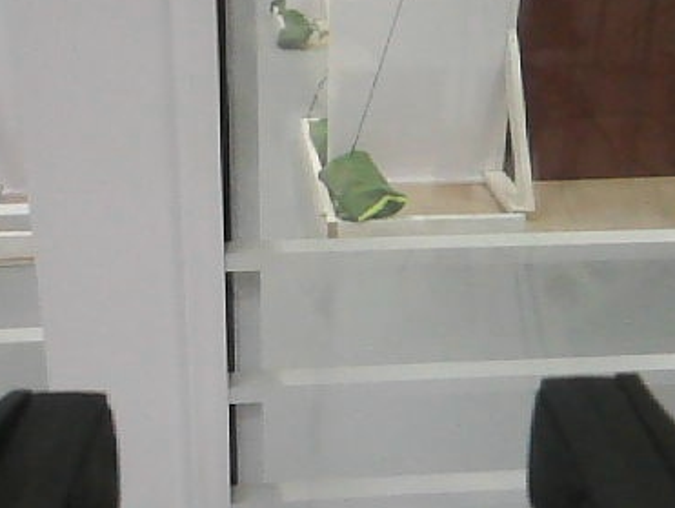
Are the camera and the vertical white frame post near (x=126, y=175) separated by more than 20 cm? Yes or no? Yes.
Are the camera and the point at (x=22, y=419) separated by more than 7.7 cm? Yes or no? Yes.
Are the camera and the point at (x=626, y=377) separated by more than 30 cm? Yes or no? No.
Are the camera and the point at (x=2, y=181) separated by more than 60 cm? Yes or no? No.
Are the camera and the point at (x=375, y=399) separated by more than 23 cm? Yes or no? Yes.
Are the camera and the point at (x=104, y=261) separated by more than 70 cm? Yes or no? No.
